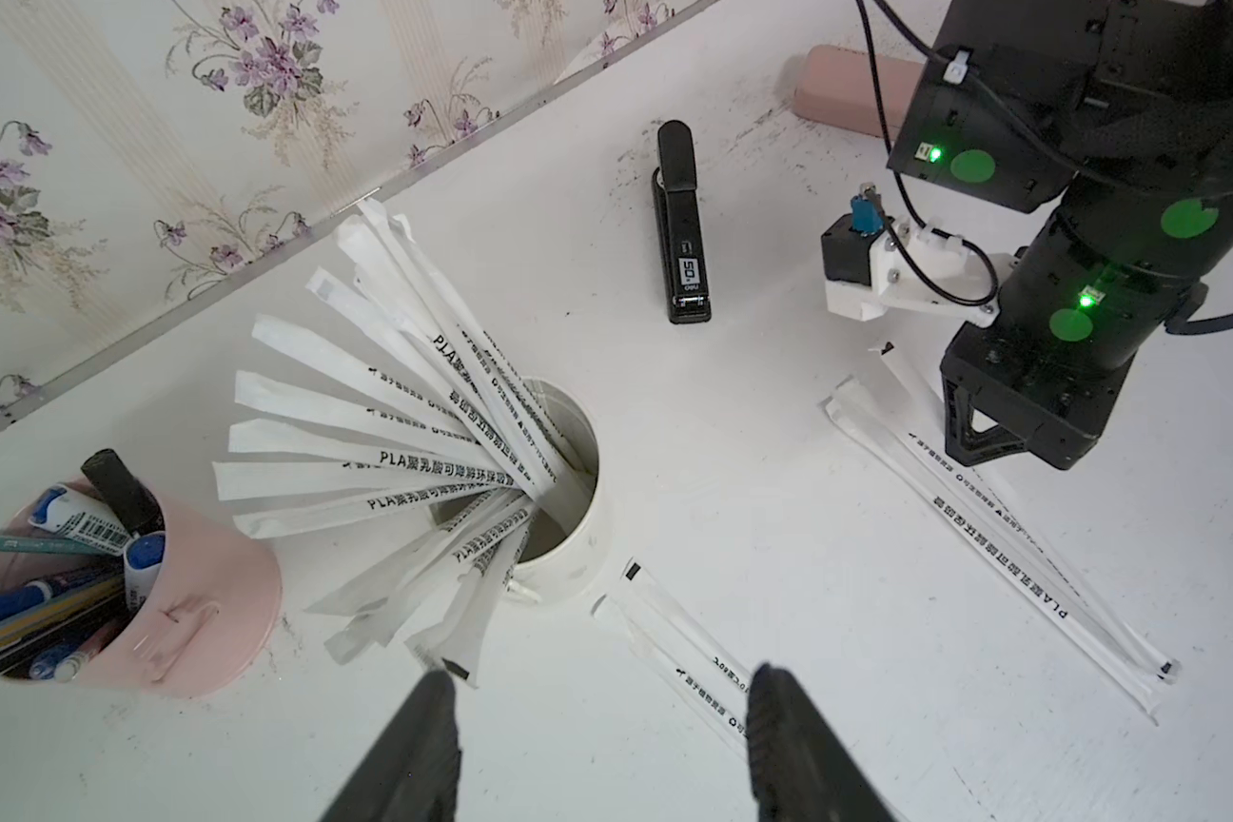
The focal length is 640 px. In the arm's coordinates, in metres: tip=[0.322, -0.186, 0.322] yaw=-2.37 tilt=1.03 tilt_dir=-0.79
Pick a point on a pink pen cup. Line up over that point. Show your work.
Pink pen cup: at (193, 637)
Where the gripper would land: (634, 753)
Gap right in the picture ~ -0.227 m
Gap up in the picture ~ 0.048 m
Picture right, in the arm's axes = (cos(yaw), sin(yaw)) = (cos(-2.37), sin(-2.37)) = (-0.717, -0.697)
Picture up, in the arm's axes = (-sin(yaw), cos(yaw)) = (0.697, -0.717)
Move = gap right * picture right + gap up * picture up = -0.227 * (-0.717, -0.697) + 0.048 * (0.697, -0.717) = (0.196, 0.124) m
Target = tip + move = (0.322, -0.186) + (0.196, 0.124) = (0.518, -0.062) m
Length of the move = sqrt(0.196**2 + 0.124**2) = 0.232 m
Already lined up (within 0.02 m)? 0.232 >= 0.02, so no
